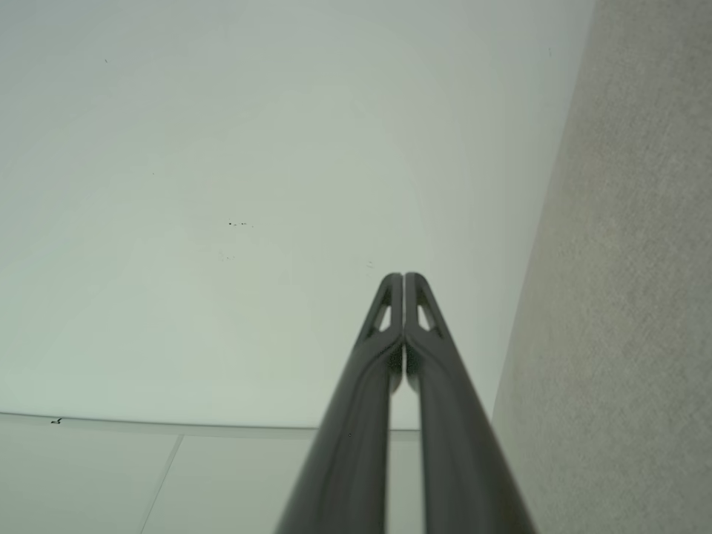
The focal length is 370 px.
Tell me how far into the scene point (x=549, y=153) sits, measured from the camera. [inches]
Point (x=549, y=153) appears at a camera distance of 20.9 in.

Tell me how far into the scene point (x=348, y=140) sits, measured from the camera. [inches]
Point (x=348, y=140) appears at a camera distance of 21.5 in.

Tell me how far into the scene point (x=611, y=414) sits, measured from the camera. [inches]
Point (x=611, y=414) appears at a camera distance of 8.8 in.

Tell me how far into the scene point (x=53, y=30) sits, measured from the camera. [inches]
Point (x=53, y=30) appears at a camera distance of 20.2 in.

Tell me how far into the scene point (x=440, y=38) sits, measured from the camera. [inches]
Point (x=440, y=38) appears at a camera distance of 19.0 in.

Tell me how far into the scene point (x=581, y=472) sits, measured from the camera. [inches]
Point (x=581, y=472) appears at a camera distance of 10.5 in.

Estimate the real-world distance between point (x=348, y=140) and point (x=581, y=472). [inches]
distance from point (x=348, y=140) to point (x=581, y=472) is roughly 19.2 in

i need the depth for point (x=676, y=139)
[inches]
In camera coordinates, point (x=676, y=139) has a depth of 6.6 in.

